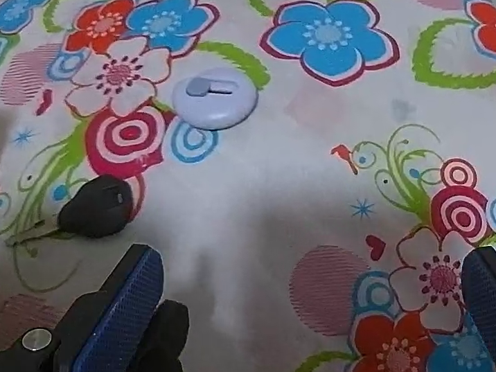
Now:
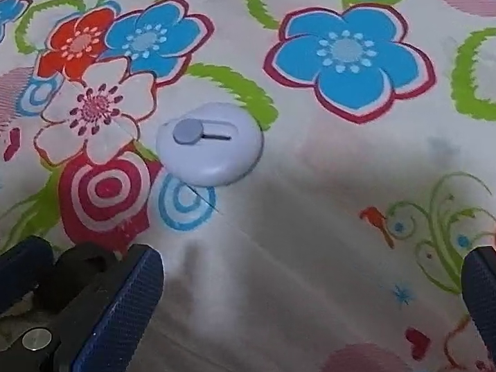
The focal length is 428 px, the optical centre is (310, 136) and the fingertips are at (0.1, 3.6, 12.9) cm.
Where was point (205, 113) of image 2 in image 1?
[212, 75]
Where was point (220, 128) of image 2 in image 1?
[224, 85]
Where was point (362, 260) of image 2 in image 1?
[332, 183]
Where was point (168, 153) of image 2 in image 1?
[181, 104]
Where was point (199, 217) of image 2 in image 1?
[204, 152]
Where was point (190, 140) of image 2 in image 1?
[199, 93]
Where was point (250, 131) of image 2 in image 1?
[248, 88]
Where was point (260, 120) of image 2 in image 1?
[256, 82]
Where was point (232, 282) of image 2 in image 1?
[227, 201]
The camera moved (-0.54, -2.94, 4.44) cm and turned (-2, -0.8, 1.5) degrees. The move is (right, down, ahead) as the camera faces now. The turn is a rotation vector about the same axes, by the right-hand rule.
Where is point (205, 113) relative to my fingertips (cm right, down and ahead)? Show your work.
In image 1: (212, 75)
Lens distortion: small
Corrected for the turn = (212, 75) rotated by (2, 0.8, -1.5) degrees = (216, 62)
Parallax in y = 62 - 113 = -51 px
Pixels from centre = 62 - 136 = -74 px
Depth = (focal length * move down - pixels from centre * move ahead) / parallax = (428 * (-2.94) - (-74) * 4.44) / (-51) = (-1258.32 - (-328.56)) / (-51) = -929.76 / (-51) = 18.2 cm
Right of the camera = (x - centre x) * depth / focal length = (205 - 310) * 18.2 / 428 = -4.5 cm
Down from the camera = (y - centre y) * depth / focal length = (113 - 136) * 18.2 / 428 = -1.0 cm
Offset = (right, down, depth) - fingertips = (-4.5, -1.0, 18.2) - (0.1, 3.6, 12.9) = (-4.6, -4.6, 5.3) cm
If I closed now, would that point be between the fingertips? no
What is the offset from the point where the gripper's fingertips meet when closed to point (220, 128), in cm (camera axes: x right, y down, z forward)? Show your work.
In image 1: (224, 85)
Lens distortion: small
Corrected for the turn = (224, 85) rotated by (2, 0.8, -1.5) degrees = (228, 72)
Parallax in y = 72 - 128 = -56 px
Pixels from centre = 72 - 136 = -64 px
Depth = (focal length * move down - pixels from centre * move ahead) / parallax = (428 * (-2.94) - (-64) * 4.44) / (-56) = (-1258.32 - (-284.16)) / (-56) = -974.16 / (-56) = 17.4 cm
Right of the camera = (x - centre x) * depth / focal length = (220 - 310) * 17.4 / 428 = -3.7 cm
Down from the camera = (y - centre y) * depth / focal length = (128 - 136) * 17.4 / 428 = -0.3 cm
Offset = (right, down, depth) - fingertips = (-3.7, -0.3, 17.4) - (0.1, 3.6, 12.9) = (-3.8, -3.9, 4.5) cm
If I closed now, would that point be between the fingertips? no
